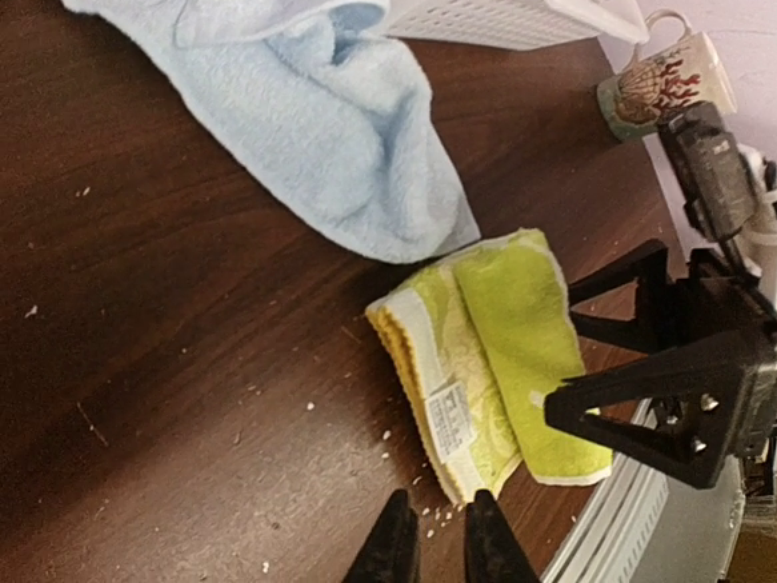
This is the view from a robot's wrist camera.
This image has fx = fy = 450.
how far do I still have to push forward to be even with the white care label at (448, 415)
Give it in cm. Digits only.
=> 8.8
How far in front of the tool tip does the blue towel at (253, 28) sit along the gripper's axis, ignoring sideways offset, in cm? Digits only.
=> 12.1
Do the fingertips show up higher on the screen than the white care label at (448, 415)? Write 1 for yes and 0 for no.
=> 0
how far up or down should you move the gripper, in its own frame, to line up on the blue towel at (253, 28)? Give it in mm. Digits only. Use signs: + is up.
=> 116
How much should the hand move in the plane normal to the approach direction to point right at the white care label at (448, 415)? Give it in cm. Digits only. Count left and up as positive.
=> [-0.3, -5.0]
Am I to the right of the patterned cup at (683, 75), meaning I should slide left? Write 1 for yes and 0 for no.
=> 0
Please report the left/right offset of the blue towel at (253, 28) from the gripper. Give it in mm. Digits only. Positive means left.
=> 79
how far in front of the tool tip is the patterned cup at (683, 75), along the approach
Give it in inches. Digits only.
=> 14.0
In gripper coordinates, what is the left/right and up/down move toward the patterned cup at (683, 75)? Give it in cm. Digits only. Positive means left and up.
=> [-23.6, 11.5]
